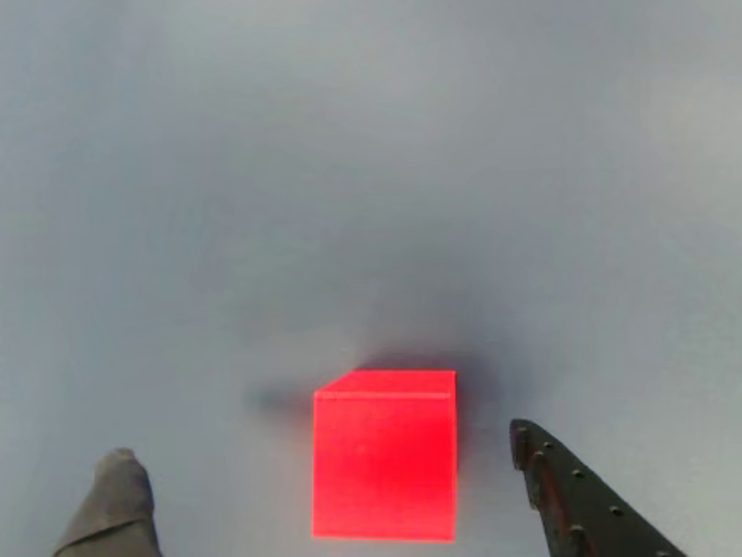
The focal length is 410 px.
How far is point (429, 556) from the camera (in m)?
0.141
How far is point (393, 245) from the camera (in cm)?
14.3
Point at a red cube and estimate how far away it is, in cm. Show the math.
Position in the image: (383, 422)
Endpoints: (314, 456), (456, 456)
Size in the image = 456 - 314 = 142 px
True size: about 3.5 cm
Distance from the camera = focal length * true size / size in the image = 410 * 3.5 / 142 = 10.1 cm
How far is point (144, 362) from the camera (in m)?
0.141
